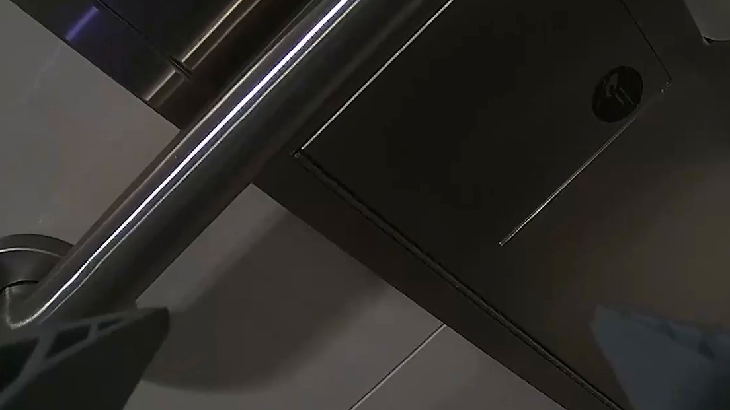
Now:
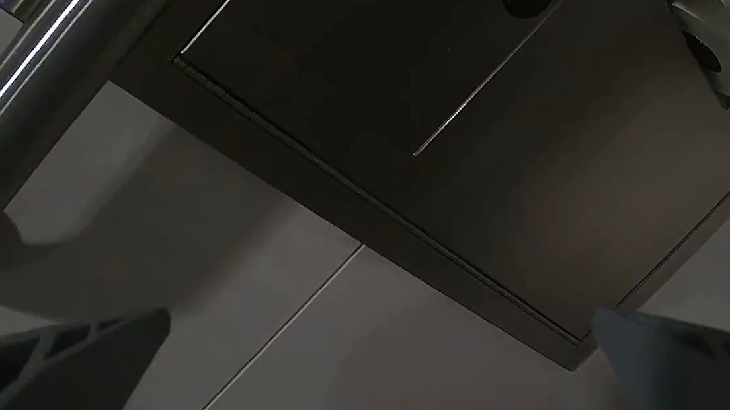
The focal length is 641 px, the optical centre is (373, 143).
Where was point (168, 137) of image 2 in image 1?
[280, 223]
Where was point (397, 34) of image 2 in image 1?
[494, 135]
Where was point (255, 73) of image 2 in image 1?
[364, 167]
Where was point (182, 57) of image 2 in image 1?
[303, 152]
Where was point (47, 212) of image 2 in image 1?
[162, 285]
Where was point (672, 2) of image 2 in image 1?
out of view
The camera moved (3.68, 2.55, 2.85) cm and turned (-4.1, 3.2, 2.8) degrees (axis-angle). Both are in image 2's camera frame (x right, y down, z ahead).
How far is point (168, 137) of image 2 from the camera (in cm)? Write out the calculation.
Same point in image 1: (280, 223)
Lens distortion: small
With the camera's turn undone = (280, 223) rotated by (4.1, -3.2, -2.8) degrees = (247, 183)
Parallax in x = 247 - 168 = 79 px
Pixels from centre = 247 - 373 = -126 px
Depth = (focal length * move right - pixels from centre * move ahead) / parallax = (641 * 3.68 - (-126) * 2.85) / 79 = (2358.88 - (-359.1)) / 79 = 2717.98 / 79 = 34.4 cm
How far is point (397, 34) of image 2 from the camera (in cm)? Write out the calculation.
Same point in image 1: (494, 135)
Lens distortion: small
With the camera's turn undone = (494, 135) rotated by (4.1, -3.2, -2.8) degrees = (456, 84)
Parallax in x = 456 - 397 = 59 px
Pixels from centre = 456 - 373 = 83 px
Depth = (focal length * move right - pixels from centre * move ahead) / parallax = (641 * 3.68 - 83 * 2.85) / 59 = (2358.88 - 236.55) / 59 = 2122.33 / 59 = 36.0 cm
